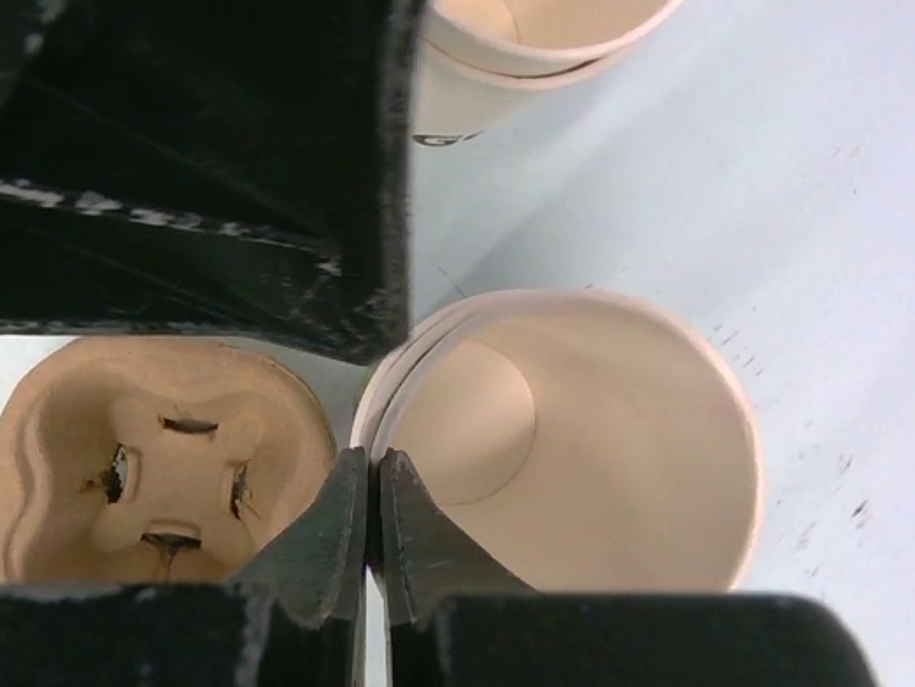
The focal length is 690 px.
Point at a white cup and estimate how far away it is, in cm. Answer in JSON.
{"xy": [577, 428], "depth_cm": 20.1}
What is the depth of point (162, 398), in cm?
24.0
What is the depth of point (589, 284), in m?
0.287
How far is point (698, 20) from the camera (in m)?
0.286
